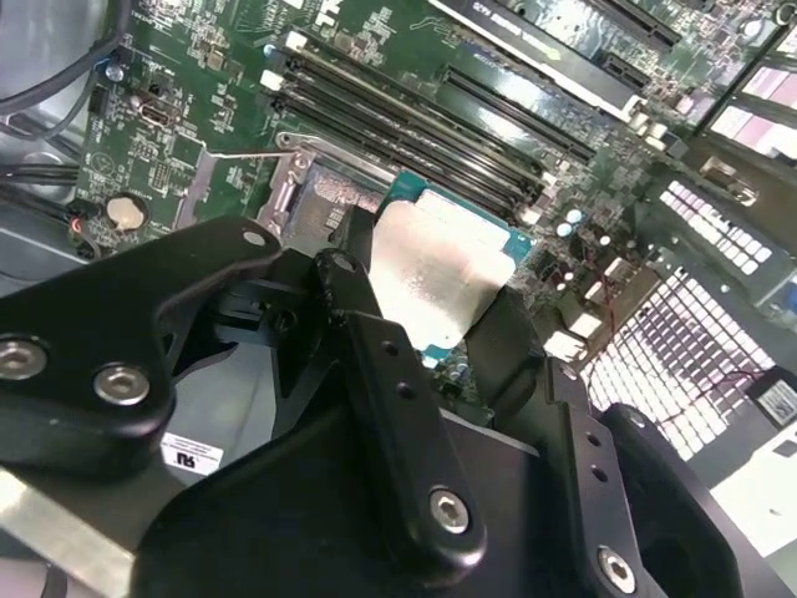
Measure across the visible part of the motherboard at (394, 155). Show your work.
Real size ≈ 29.8 cm
Opposite edges: (84, 155), (683, 155)
Size in pixels = 683 − 84 = 599 px
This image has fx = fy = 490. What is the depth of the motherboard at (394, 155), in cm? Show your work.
Distance from the camera = focal length × real size / size in pixels = 490 × 29.8 / 599 = 24.4 cm
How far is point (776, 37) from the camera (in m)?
0.24
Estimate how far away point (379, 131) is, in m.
0.26
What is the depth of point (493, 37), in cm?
17.2
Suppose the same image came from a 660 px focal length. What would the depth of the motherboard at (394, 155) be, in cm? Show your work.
Distance from the camera = focal length × real size / size in pixels = 660 × 29.8 / 599 = 32.8 cm
